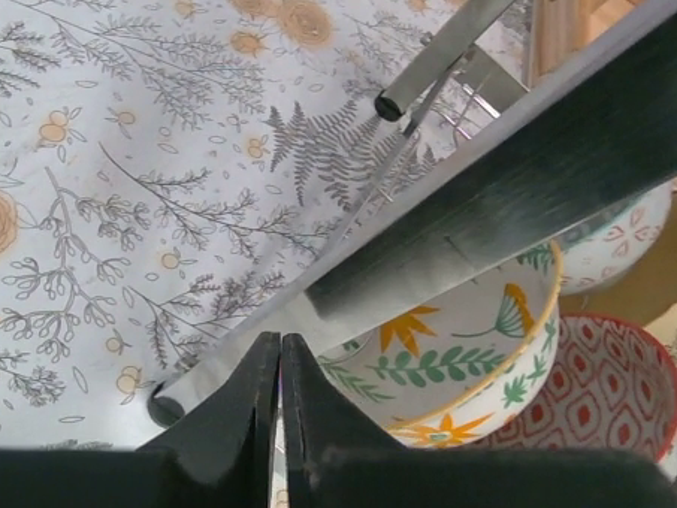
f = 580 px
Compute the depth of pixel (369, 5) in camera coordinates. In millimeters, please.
460 millimeters.
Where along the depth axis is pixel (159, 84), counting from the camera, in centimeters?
34.3 centimeters.
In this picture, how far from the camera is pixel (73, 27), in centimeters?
33.1 centimeters.
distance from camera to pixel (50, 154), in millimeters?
296 millimeters.
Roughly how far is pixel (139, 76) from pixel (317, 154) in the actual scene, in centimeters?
11.8 centimeters.
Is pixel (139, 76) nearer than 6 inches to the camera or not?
No.
